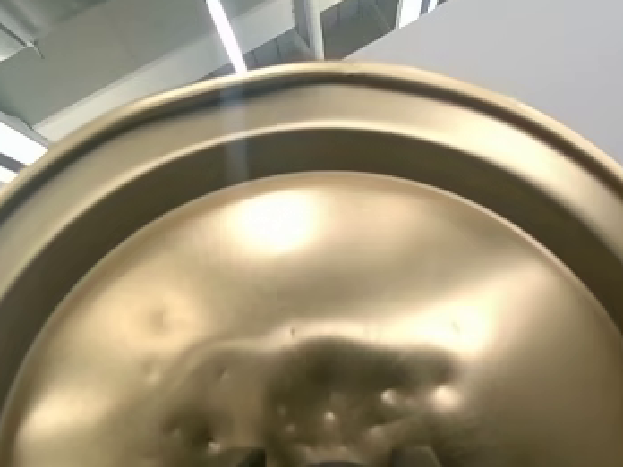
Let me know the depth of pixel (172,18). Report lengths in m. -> 3.260
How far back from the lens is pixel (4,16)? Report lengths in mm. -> 2850
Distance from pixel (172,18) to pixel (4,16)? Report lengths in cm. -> 69.0
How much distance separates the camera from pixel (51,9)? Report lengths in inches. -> 114.3
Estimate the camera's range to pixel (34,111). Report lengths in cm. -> 348.7
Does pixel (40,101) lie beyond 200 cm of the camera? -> Yes.
